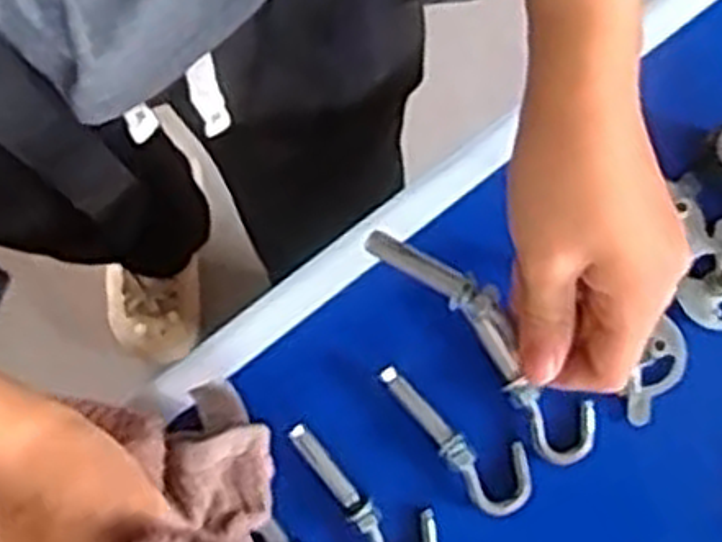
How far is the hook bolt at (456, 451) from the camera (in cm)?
52.6
